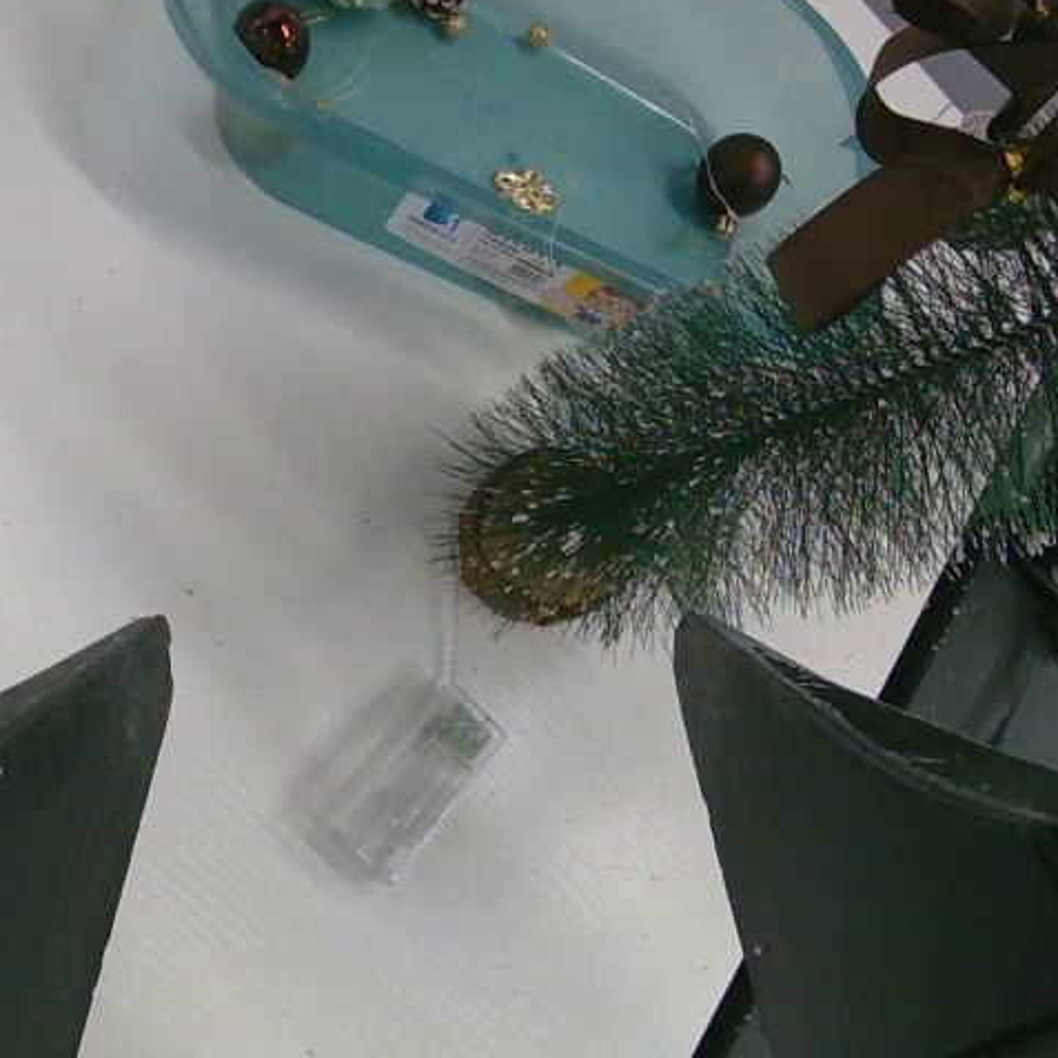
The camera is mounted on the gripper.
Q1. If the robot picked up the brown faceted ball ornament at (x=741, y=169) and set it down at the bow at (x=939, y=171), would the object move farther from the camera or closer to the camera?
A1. Closer

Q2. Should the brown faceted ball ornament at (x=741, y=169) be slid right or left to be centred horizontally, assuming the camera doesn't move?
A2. Left

